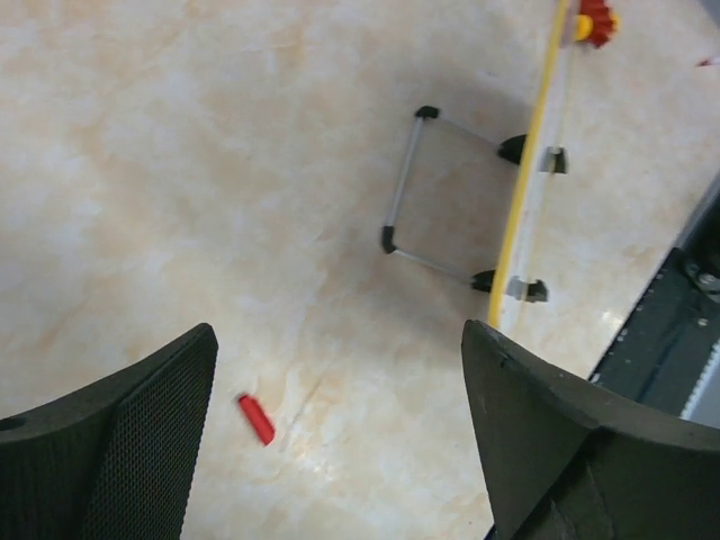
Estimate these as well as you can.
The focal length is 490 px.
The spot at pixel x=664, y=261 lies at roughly 57.8 cm from the camera.
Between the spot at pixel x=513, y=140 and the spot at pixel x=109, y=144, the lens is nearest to the spot at pixel x=109, y=144.
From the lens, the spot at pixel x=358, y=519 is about 40.8 cm away.
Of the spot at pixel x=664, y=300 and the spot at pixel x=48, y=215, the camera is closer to the spot at pixel x=48, y=215.
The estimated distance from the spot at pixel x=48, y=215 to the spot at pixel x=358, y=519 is 34.6 cm.
